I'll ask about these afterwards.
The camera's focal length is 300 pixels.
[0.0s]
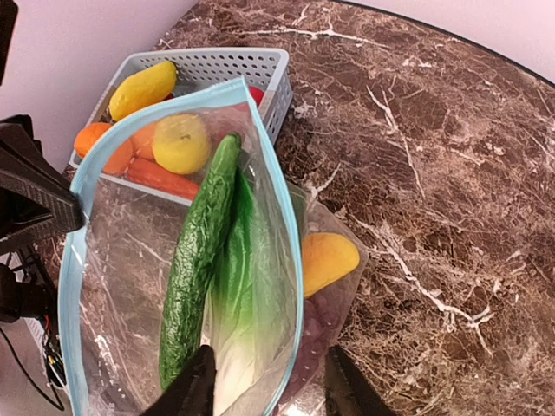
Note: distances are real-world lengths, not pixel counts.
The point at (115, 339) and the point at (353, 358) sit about 32.2 cm from each other.
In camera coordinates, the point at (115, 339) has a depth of 36.0 cm.
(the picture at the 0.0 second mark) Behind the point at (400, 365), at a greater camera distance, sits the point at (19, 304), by 8.9 cm.
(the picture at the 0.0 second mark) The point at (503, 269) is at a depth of 25.2 cm.
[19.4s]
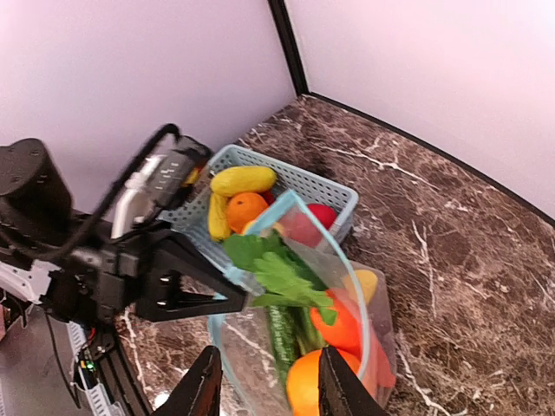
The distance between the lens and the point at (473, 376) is 29.0 cm.
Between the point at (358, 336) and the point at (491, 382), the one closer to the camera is the point at (358, 336).
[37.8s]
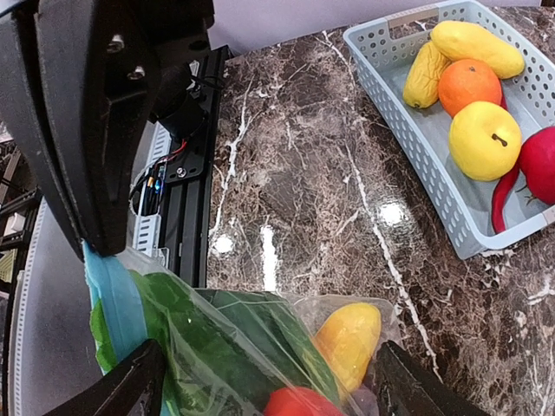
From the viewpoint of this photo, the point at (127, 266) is 8.7 cm away.
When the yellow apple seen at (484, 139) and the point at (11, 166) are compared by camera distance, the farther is the point at (11, 166).
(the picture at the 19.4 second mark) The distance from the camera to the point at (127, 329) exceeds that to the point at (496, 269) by 12.1 cm.
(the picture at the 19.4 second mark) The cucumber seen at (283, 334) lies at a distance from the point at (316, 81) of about 70.4 cm.
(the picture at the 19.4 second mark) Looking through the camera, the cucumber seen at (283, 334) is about 23.9 cm away.
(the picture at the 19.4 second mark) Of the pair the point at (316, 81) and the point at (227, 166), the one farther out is the point at (316, 81).
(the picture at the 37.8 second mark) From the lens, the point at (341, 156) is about 33.8 cm away.
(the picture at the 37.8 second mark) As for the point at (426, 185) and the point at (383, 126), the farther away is the point at (383, 126).
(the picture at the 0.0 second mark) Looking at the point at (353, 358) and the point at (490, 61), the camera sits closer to the point at (353, 358).
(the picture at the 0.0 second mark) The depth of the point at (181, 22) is 54.2 cm.
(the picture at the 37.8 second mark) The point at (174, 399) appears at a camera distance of 9.0 cm.
